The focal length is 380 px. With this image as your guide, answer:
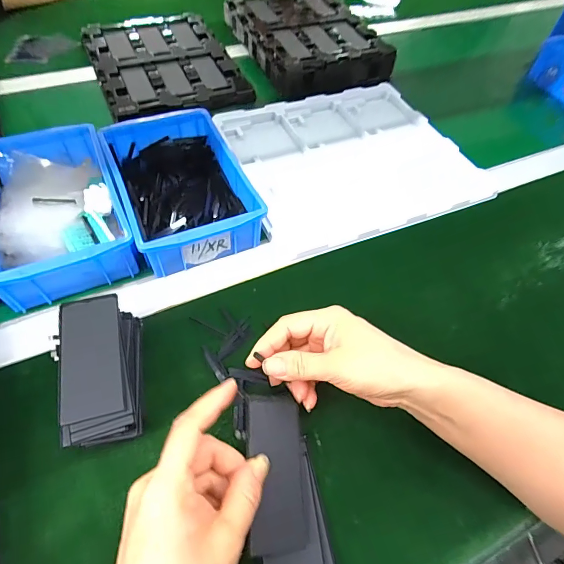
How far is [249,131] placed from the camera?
0.55m

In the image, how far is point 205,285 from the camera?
401mm

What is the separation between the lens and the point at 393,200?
0.49m

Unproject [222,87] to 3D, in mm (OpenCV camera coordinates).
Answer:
(-96, -317, 612)

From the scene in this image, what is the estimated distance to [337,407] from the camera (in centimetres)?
33.0

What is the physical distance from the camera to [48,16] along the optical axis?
716 mm

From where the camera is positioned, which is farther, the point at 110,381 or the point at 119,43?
the point at 119,43

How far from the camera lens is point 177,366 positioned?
1.128 feet

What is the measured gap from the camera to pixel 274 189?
1.584 feet

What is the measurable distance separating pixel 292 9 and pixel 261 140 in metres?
0.38

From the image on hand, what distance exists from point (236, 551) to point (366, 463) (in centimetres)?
14.0

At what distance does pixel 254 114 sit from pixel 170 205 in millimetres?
227

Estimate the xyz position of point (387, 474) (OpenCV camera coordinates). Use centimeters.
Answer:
(8.7, 15.9, 30.9)

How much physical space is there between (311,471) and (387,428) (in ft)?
0.25

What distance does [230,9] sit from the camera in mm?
716

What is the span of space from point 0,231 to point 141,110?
0.906 feet

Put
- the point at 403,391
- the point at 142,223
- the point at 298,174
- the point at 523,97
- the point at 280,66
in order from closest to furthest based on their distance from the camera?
the point at 403,391, the point at 142,223, the point at 298,174, the point at 280,66, the point at 523,97

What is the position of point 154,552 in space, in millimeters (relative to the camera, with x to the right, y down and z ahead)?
(-65, 139, 192)

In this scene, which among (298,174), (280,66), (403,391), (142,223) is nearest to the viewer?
(403,391)

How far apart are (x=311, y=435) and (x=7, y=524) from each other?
0.765ft

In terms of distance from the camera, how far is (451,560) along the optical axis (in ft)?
0.91

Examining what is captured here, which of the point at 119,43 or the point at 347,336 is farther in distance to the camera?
the point at 119,43

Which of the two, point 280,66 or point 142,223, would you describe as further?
point 280,66
